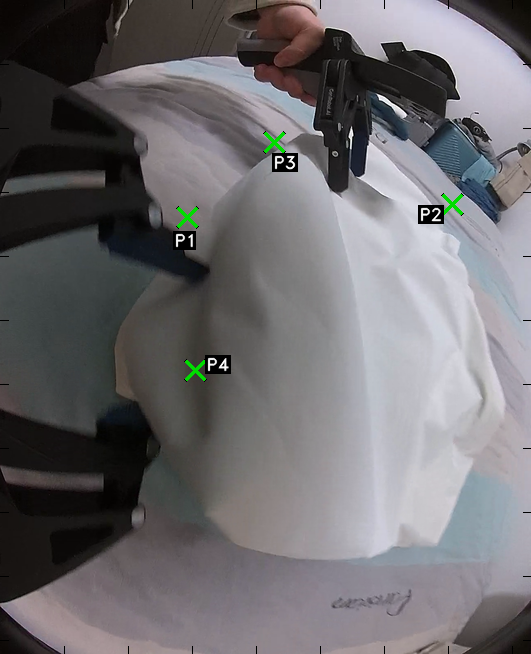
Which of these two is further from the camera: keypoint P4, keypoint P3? Keypoint P3
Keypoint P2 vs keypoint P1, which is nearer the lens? Keypoint P1
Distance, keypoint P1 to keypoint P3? Approx. 23.8 cm
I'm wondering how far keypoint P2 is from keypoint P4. Approx. 101.0 cm
